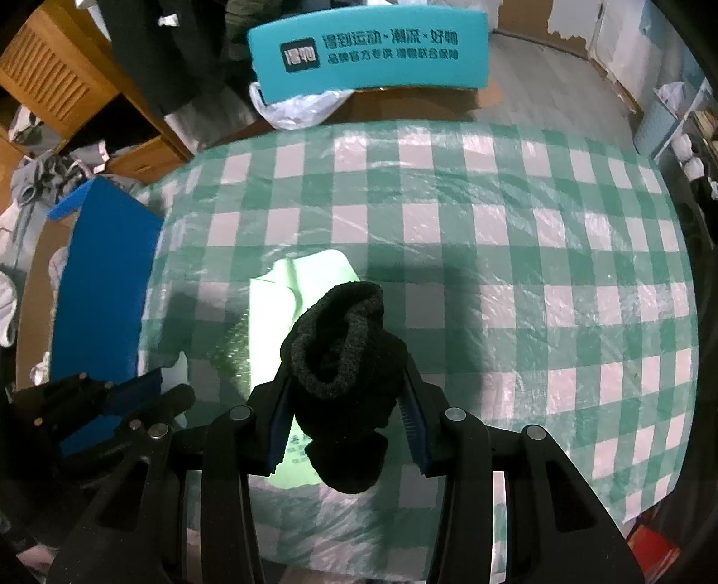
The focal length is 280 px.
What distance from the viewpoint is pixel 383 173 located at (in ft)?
0.752

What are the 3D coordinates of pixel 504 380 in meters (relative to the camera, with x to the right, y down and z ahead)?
(0.110, 0.067, 0.183)

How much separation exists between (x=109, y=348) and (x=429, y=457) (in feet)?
0.949

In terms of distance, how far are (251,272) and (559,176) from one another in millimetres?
302

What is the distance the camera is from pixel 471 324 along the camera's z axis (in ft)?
0.651

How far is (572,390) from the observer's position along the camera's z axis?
0.549 ft

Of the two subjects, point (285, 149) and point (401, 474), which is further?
point (285, 149)

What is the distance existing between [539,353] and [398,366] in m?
0.155

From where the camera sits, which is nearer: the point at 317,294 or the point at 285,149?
the point at 317,294

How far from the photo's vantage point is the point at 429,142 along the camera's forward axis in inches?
8.72

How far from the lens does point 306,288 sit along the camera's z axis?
0.208 m

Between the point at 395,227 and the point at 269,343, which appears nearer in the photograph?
the point at 269,343

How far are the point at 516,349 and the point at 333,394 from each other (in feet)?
0.544

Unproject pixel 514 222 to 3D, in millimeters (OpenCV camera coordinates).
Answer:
(133, -59, 207)

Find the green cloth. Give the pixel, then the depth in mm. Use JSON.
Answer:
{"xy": [286, 288], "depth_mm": 195}

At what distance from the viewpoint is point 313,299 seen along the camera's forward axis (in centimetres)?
20.5

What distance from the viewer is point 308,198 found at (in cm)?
23.6

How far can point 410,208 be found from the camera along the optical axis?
223 mm

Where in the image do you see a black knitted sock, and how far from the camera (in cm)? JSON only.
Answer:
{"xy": [345, 356], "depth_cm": 8.7}
